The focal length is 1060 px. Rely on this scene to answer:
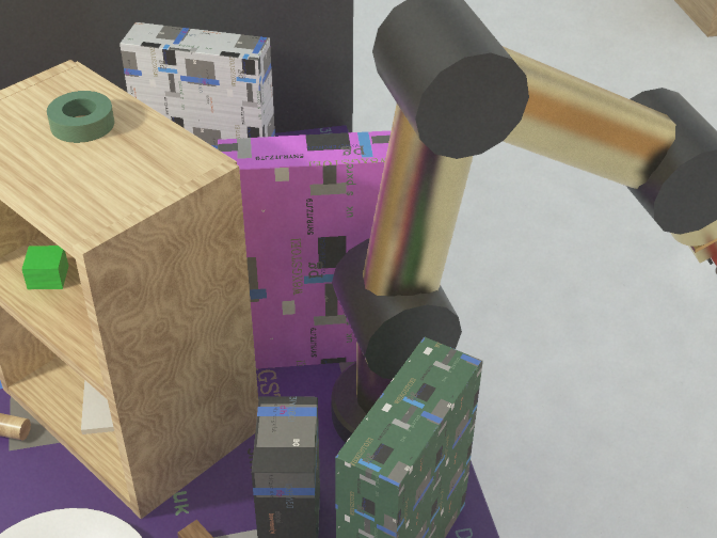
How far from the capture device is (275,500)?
1.019 m

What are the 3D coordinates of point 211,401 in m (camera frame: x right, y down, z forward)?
(-0.155, 0.141, 1.127)

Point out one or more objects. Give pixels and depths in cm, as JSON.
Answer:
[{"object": "block", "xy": [45, 267], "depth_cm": 109.8}, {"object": "box", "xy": [286, 468], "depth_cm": 99.4}]

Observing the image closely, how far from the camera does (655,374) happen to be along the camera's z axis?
6.967 feet

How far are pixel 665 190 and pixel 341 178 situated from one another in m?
0.329

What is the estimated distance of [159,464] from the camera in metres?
1.112

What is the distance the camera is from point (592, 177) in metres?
2.608

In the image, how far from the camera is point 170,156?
0.988 metres

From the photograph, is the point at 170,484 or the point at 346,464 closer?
the point at 346,464

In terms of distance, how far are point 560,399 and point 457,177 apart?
118.2cm

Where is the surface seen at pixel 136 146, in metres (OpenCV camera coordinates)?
(-0.208, -0.114, 0.998)

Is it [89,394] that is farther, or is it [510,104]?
[89,394]

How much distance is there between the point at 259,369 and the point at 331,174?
0.993ft

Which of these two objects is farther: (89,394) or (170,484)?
(89,394)

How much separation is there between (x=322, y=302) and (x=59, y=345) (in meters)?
0.312

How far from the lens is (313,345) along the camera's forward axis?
4.195ft

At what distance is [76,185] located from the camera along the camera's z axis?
0.954 m

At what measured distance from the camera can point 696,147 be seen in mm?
1024
